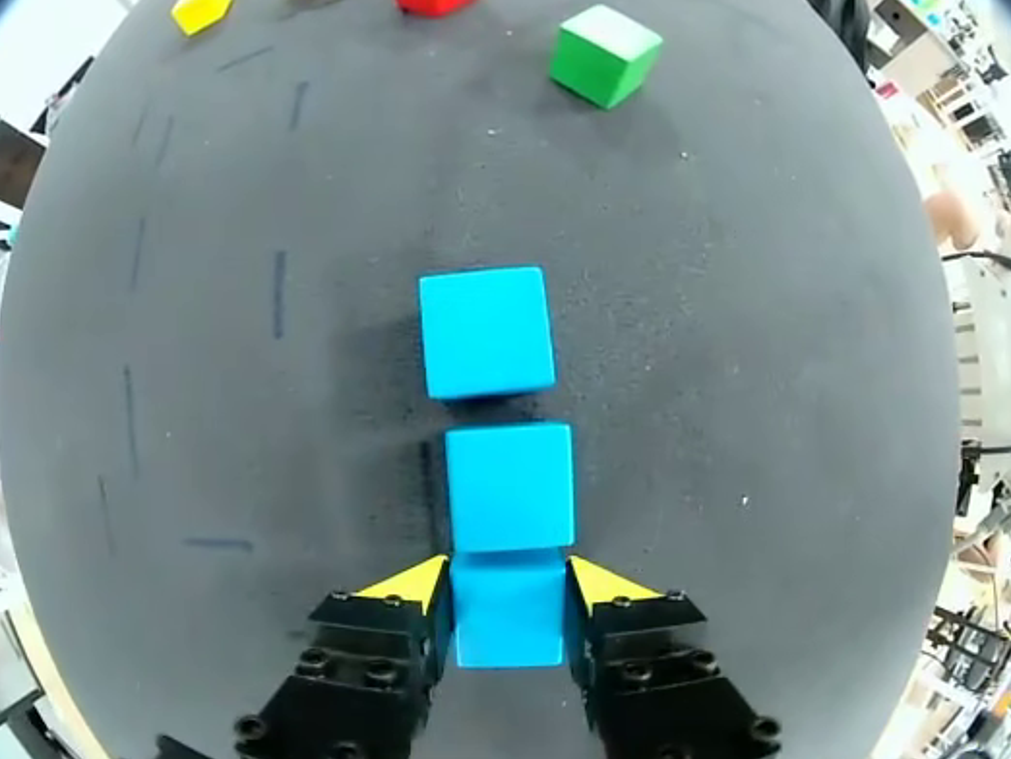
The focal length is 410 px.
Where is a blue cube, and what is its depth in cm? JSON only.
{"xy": [481, 316], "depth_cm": 9.4}
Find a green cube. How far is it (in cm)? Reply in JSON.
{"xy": [611, 68], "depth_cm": 10.4}
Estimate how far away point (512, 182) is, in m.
0.125
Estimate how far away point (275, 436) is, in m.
0.120
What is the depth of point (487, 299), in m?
0.094
